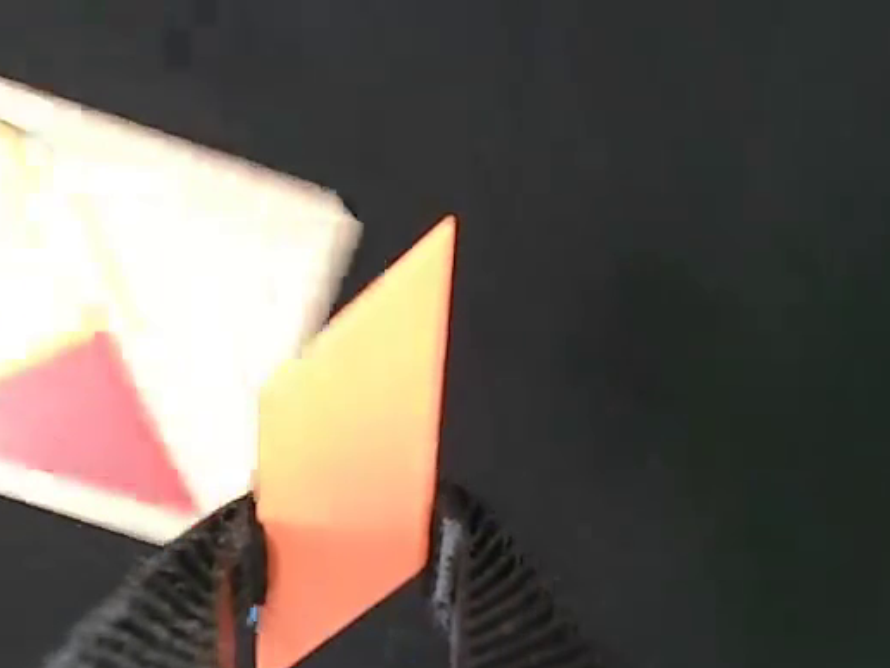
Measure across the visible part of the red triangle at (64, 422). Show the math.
Actual size: about 4.5 cm
Edge pixels: (50, 472), (89, 338)
Size in pixels = sqrt((89 - 50)^2 + (472 - 338)^2) = 140 px
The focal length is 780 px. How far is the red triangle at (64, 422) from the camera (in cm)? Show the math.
Distance = focal length * actual size / size in pixels = 780 * 4.5 / 140 = 25.1 cm
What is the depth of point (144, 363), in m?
0.253
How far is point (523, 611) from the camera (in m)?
0.099
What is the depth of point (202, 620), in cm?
9.8
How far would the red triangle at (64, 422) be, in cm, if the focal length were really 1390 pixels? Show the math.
Distance = focal length * actual size / size in pixels = 1390 * 4.5 / 140 = 44.7 cm
